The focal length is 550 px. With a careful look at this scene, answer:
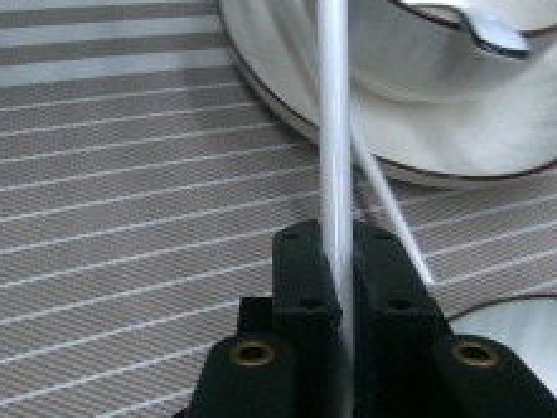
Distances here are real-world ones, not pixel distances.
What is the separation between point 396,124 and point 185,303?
126 millimetres

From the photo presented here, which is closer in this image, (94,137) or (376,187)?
(376,187)

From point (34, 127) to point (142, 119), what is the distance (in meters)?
0.04

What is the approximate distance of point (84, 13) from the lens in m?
0.26

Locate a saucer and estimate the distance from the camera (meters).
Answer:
(500, 119), 0.261 meters

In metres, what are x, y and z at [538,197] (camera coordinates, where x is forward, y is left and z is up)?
(0.251, -0.119, 0.005)

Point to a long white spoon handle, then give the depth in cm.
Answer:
(331, 104), 9.2 cm

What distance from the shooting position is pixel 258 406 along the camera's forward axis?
0.06 meters

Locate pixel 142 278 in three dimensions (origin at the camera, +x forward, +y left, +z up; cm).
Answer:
(18.9, 4.7, -2.4)

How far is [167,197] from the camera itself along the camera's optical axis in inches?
8.23

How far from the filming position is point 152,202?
0.21 meters

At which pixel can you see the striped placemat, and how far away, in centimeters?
(122, 169), 21.2 centimeters

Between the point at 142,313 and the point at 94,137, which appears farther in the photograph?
the point at 94,137

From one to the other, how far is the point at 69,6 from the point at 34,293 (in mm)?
144

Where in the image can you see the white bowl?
(449, 6)

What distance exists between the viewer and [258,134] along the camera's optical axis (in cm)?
23.6

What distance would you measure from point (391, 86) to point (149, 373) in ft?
0.46

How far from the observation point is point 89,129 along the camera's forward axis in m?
0.22

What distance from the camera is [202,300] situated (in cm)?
18.9

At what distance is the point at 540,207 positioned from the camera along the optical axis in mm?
248

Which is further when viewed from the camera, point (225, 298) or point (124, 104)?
point (124, 104)
